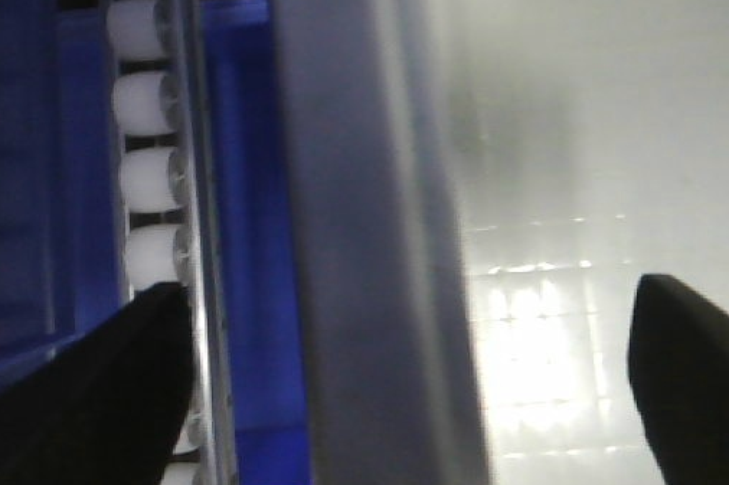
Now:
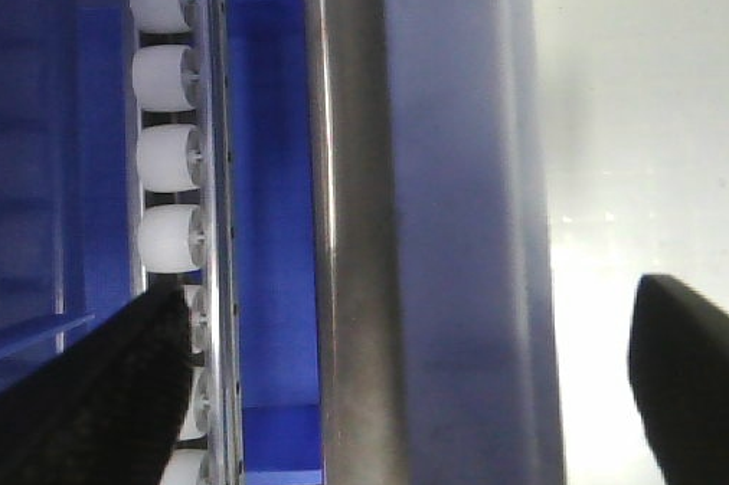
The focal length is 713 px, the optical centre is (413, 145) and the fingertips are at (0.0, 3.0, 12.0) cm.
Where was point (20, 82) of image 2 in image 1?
[6, 113]
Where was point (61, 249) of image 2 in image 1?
[49, 271]
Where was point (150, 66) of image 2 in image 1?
[130, 93]
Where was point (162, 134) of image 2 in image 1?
[144, 157]
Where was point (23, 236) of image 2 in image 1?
[13, 261]
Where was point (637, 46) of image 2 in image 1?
[597, 54]
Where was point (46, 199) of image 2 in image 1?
[34, 224]
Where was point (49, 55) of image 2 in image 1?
[32, 86]
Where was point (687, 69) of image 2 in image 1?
[647, 74]
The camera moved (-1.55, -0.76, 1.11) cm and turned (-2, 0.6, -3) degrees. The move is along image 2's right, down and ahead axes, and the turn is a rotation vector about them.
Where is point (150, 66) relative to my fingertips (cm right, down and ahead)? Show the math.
In image 1: (130, 93)
Lens distortion: small
Corrected for the turn = (130, 93) rotated by (2, -0.6, 3) degrees = (124, 53)
Disparity in x = 124 − 150 = -26 px
Pixels from centre = 124 − 413 = -289 px
Depth = (focal length × move right − pixels from centre × move ahead) / disparity = (713 × (-1.55) − (-289) × 1.11) / (-26) = (-1105.15 − (-320.79)) / (-26) = -784.36 / (-26) = 30.2 cm
Right of the camera = (x − centre x) × depth / focal length = (150 − 413) × 30.2 / 713 = -11.1 cm
Down from the camera = (y − centre y) × depth / focal length = (66 − 145) × 30.2 / 713 = -3.3 cm
Offset = (right, down, depth) − fingertips = (-11.1, -3.3, 30.2) − (0.0, 3.0, 12.0) = (-11.1, -6.3, 18.2) cm
Between the fingers? no
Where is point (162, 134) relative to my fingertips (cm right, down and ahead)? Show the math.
In image 1: (144, 157)
Lens distortion: small
Corrected for the turn = (144, 157) rotated by (2, -0.6, 3) degrees = (136, 118)
Disparity in x = 136 − 162 = -26 px
Pixels from centre = 136 − 413 = -277 px
Depth = (focal length × move right − pixels from centre × move ahead) / disparity = (713 × (-1.55) − (-277) × 1.11) / (-26) = (-1105.15 − (-307.47)) / (-26) = -797.68 / (-26) = 30.7 cm
Right of the camera = (x − centre x) × depth / focal length = (162 − 413) × 30.7 / 713 = -10.8 cm
Down from the camera = (y − centre y) × depth / focal length = (134 − 145) × 30.7 / 713 = -0.5 cm
Offset = (right, down, depth) − fingertips = (-10.8, -0.5, 30.7) − (0.0, 3.0, 12.0) = (-10.8, -3.5, 18.7) cm
Between the fingers? no
